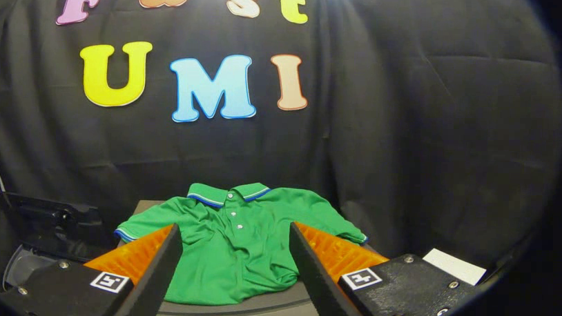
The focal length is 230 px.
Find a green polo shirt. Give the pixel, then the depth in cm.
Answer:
[236, 244], 28.5 cm

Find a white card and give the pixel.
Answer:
(453, 265)

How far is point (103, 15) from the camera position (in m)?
0.546

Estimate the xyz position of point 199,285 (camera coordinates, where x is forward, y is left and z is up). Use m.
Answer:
(0.207, 0.081, -0.171)

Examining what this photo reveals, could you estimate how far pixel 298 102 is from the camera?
3.519 ft

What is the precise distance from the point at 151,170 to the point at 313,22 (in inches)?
48.07

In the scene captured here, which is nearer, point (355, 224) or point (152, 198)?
point (152, 198)

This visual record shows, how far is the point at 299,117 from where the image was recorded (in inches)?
42.91

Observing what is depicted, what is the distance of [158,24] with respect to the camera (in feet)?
2.308

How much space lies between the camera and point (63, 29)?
0.446m

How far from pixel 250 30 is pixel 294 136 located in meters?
0.634

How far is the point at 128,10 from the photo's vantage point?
1.994 feet

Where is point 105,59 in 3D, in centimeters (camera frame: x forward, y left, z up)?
(62.7, 70.1, 44.9)

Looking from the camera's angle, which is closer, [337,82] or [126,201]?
[126,201]

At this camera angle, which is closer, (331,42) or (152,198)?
(152,198)

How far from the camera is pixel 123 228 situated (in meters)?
0.283

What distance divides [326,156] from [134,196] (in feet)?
3.125

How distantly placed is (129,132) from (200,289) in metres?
0.816

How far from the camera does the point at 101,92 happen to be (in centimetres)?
65.8
